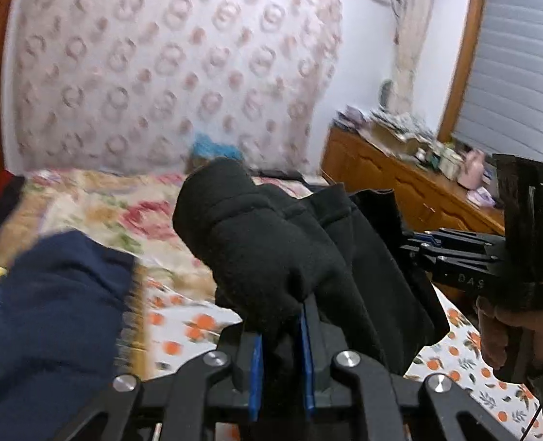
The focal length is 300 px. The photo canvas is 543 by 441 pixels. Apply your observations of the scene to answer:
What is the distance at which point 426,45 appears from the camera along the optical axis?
1.74 m

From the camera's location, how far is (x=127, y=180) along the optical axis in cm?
123.9

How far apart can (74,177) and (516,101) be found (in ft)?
7.89

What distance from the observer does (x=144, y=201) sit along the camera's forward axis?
1130mm

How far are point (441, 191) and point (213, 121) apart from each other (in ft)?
4.96

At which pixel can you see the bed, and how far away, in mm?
(102, 212), 996 mm

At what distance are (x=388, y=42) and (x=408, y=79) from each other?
0.46m

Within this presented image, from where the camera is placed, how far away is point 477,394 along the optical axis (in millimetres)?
298

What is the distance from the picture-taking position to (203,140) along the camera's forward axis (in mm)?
1966

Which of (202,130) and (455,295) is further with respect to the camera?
(202,130)

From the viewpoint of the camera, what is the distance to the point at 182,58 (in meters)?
1.67

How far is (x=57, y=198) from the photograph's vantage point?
927 millimetres

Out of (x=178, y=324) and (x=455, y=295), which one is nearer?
(x=178, y=324)

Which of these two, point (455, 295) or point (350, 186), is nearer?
point (455, 295)

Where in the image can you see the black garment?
(287, 241)

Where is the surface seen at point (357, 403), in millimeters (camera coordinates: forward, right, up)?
(59, 20, -43)

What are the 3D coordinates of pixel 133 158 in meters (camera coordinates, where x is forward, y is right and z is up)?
(1.877, -0.952, 0.430)

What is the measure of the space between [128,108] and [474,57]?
2348mm

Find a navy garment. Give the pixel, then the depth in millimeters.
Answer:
[44, 338], 173 millimeters

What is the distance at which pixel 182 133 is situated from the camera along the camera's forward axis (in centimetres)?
192.7
